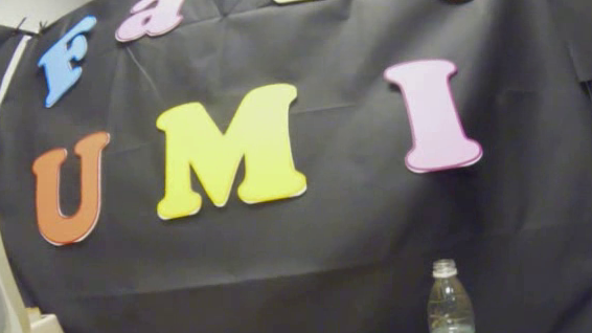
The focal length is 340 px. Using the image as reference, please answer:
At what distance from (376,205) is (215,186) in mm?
366

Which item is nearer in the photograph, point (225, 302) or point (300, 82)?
point (225, 302)

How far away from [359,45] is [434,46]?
183mm

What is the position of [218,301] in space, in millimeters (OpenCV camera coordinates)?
(-192, 325, 682)

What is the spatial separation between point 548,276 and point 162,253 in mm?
934

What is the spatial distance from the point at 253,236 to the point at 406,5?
76.5 centimetres

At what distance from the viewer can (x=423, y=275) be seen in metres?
0.627

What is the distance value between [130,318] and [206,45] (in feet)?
2.675

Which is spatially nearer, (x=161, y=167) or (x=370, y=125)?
(x=370, y=125)

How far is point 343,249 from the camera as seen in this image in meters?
0.662

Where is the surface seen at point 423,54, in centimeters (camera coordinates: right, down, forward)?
(28.1, -32.3, 73.2)

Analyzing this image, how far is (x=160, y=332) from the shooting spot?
2.240 feet

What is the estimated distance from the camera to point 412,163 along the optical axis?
2.174 feet

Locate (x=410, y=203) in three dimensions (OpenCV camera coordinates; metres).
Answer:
(0.236, 0.084, 0.653)

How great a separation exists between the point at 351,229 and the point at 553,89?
0.659 metres

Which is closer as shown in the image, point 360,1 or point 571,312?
point 571,312

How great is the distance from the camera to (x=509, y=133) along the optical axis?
2.167 feet

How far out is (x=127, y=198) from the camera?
2.542ft

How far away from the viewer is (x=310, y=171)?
728 mm

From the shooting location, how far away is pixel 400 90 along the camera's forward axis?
2.367 feet

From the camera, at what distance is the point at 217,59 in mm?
841
